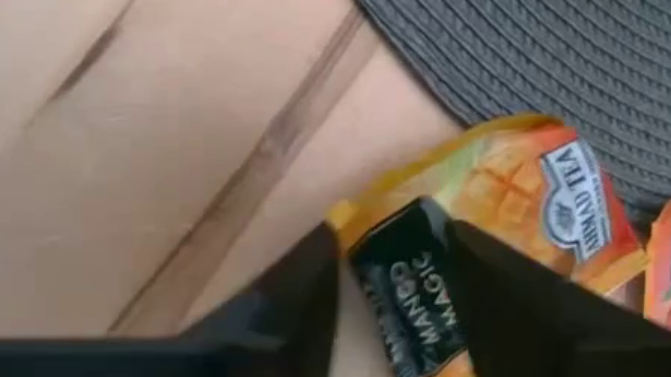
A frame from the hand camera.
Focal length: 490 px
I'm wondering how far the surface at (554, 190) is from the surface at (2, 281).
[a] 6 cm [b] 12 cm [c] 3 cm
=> [b]
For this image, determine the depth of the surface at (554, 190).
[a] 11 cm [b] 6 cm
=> [a]
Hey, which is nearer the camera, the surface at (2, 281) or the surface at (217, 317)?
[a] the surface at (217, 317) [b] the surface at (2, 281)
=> [a]
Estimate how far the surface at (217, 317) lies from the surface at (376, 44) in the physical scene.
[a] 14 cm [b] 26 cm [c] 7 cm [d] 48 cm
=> [c]
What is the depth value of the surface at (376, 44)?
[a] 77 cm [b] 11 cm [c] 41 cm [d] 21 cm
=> [b]
